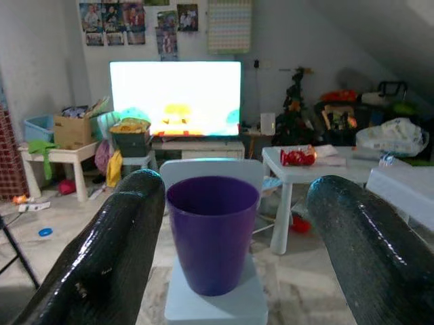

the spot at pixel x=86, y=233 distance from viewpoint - 2.5 inches.
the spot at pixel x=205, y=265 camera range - 31.1 inches.
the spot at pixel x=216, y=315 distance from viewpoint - 31.0 inches.
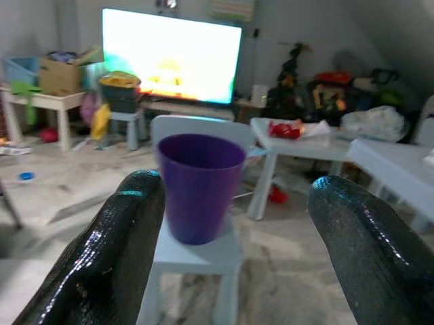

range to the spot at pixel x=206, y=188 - 32.0 inches.
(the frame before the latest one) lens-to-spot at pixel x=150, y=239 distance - 3.2 inches.
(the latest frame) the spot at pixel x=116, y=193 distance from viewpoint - 3.1 inches.
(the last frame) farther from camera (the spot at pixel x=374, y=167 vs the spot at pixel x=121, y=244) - The spot at pixel x=374, y=167.
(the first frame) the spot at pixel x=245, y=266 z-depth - 37.0 inches.
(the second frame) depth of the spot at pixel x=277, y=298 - 42.4 inches.
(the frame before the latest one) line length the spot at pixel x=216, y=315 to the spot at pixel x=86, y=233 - 33.2 inches.
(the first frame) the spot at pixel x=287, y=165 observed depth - 56.7 inches.
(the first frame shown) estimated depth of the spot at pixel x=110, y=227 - 2.5 inches.
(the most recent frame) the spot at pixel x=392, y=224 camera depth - 2.6 inches.
